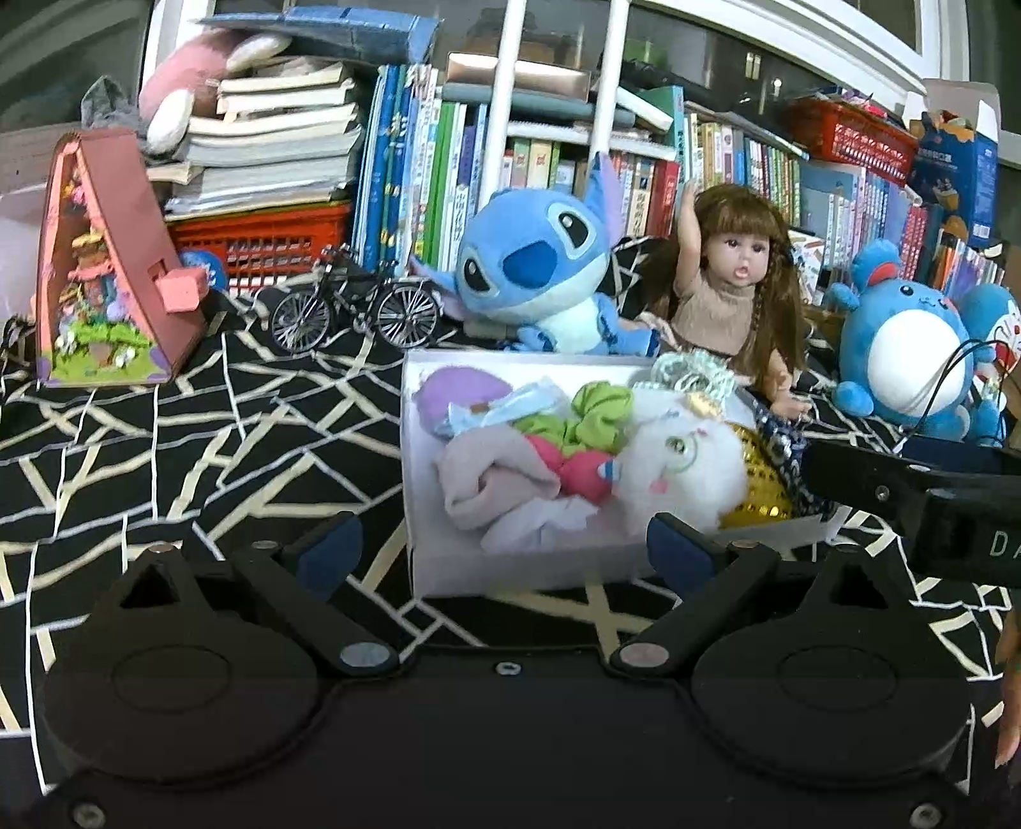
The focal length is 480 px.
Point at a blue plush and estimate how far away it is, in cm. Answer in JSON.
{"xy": [533, 257], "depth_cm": 39.6}
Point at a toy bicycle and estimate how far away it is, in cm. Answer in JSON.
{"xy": [399, 309], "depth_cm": 47.9}
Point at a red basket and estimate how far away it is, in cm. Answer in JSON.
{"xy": [834, 131], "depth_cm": 50.2}
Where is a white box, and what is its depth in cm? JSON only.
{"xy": [448, 559], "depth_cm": 20.9}
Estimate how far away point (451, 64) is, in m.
0.43
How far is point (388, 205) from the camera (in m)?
0.47
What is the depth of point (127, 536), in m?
0.21
